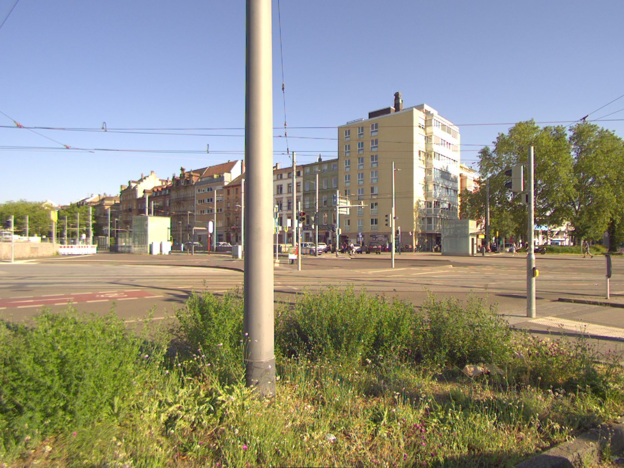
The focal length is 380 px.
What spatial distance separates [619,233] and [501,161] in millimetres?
23302

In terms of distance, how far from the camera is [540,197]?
6672 centimetres

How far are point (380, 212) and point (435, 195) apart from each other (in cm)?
1001

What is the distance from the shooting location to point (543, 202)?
62.0 m

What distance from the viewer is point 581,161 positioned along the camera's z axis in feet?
184

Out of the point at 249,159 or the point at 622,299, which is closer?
the point at 249,159

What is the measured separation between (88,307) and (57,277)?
27.4 feet

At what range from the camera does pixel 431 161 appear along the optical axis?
2590 inches

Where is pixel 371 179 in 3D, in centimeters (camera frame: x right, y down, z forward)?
(1053, -923, 6824)

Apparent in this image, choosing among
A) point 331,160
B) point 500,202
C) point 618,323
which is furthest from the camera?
point 331,160

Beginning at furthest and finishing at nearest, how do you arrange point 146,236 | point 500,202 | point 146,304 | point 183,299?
1. point 500,202
2. point 146,236
3. point 183,299
4. point 146,304

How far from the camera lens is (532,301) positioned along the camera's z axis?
32.9 ft

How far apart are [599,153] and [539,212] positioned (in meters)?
11.2

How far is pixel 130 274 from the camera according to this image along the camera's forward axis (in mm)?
16433

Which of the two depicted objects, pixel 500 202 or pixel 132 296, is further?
pixel 500 202

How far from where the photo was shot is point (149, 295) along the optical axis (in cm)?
1041

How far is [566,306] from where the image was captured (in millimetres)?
8924

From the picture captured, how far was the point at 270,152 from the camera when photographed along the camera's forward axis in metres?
3.56

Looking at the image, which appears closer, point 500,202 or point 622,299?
point 622,299

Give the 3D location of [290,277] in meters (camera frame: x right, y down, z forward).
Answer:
(-0.86, 1.68, 15.49)

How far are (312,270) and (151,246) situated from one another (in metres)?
29.8

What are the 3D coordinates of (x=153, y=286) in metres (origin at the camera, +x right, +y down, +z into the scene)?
(-5.23, 1.65, 12.66)

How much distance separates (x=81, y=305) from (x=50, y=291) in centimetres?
307
